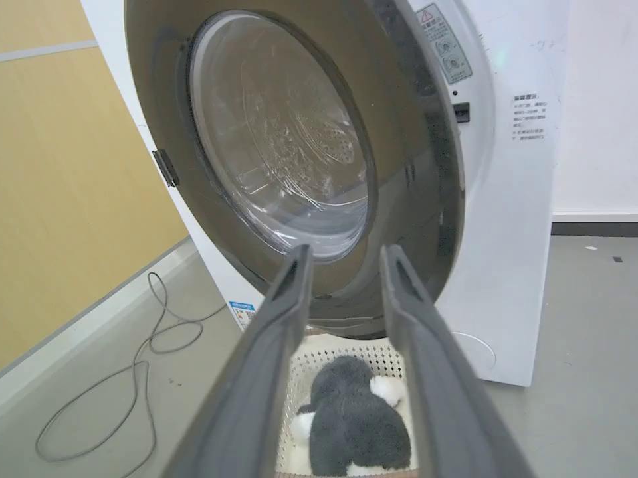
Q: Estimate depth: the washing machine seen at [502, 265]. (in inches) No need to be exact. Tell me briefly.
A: Looks like 16 inches.
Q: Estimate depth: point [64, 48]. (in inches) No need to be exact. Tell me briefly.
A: Looks like 37 inches.
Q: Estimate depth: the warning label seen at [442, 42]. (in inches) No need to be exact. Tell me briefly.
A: Looks like 13 inches.
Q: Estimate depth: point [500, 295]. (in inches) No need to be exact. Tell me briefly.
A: Looks like 17 inches.
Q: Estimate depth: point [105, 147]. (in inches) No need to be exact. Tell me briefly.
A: Looks like 41 inches.
